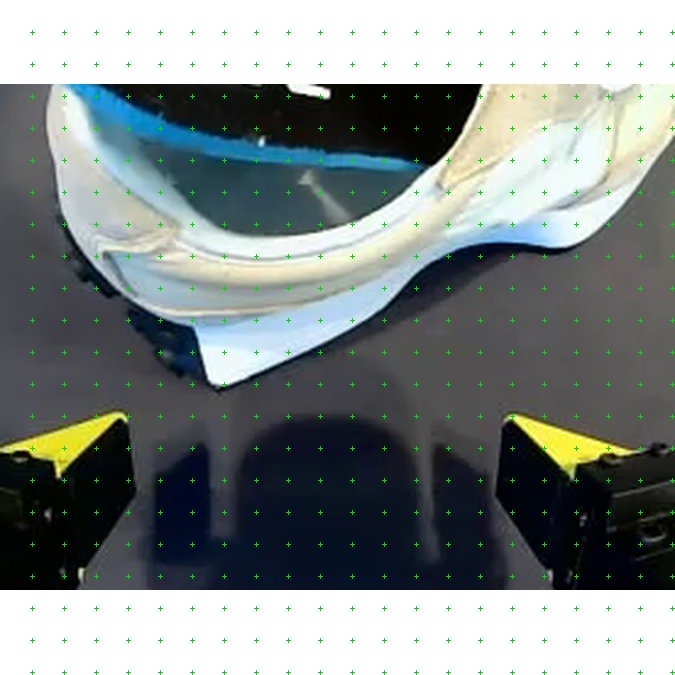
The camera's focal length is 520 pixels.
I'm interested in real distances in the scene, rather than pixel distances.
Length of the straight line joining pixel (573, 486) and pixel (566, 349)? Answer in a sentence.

As the crow flies, pixel (573, 486) to pixel (566, 349) is 5.1 inches.

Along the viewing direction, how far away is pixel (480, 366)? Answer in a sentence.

The photo places pixel (480, 366) at a depth of 7.8 inches.

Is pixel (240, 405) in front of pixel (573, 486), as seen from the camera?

No.

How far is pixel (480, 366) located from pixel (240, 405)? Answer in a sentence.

The direct distance between pixel (480, 366) and pixel (240, 405) works out to 3.7 inches.

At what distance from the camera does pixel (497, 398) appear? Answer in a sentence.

From the lens, pixel (497, 398) is about 7.7 inches away.

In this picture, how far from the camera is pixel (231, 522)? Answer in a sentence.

Pixel (231, 522) sits 7.3 inches from the camera.

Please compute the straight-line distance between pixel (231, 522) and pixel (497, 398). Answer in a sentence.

The straight-line distance between pixel (231, 522) and pixel (497, 398) is 4.4 inches.

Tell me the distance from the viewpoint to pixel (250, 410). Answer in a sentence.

Relative to the camera, pixel (250, 410) sits at a depth of 7.6 inches.

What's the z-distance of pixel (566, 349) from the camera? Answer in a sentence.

The estimated depth of pixel (566, 349) from the camera is 7.8 inches.

